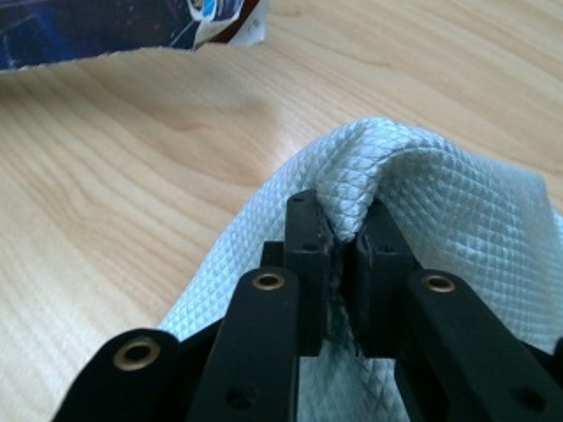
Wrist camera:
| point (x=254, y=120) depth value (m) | 0.202 |
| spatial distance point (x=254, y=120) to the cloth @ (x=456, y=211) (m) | 0.125 |
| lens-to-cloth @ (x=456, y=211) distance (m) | 0.105 |
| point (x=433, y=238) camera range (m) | 0.108 |
